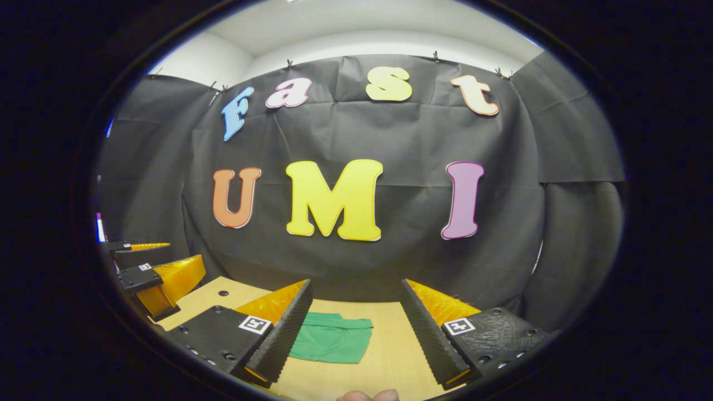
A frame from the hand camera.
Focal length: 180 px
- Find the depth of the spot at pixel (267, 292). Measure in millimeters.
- 660mm.
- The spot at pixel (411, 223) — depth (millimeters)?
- About 572mm from the camera.
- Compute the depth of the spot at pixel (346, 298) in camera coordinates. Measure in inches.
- It's about 25.8in away.
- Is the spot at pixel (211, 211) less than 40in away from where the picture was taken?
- Yes
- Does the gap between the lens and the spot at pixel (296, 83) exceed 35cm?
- Yes
